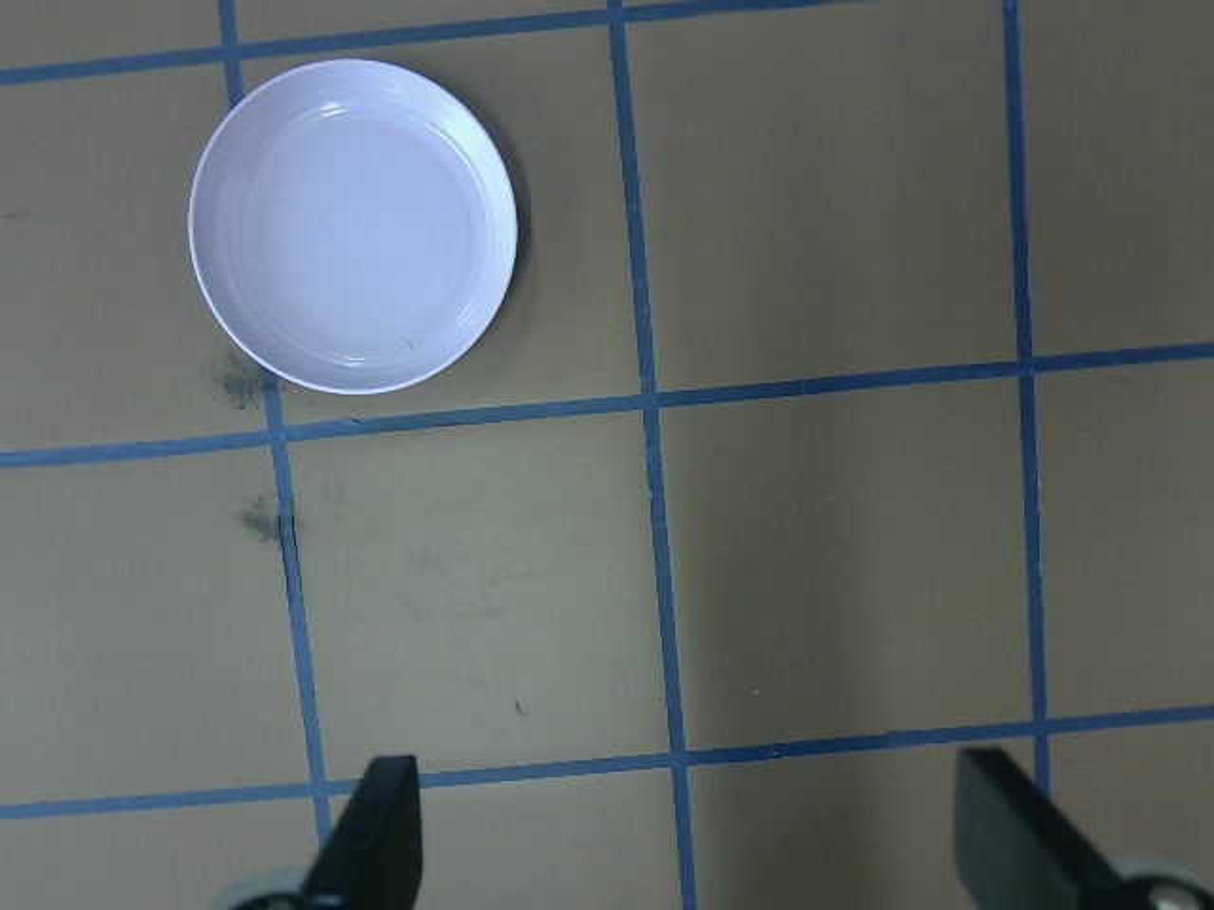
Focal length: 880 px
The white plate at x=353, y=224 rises 2.3 centimeters from the work surface.
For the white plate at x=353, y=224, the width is 19.8 centimeters.
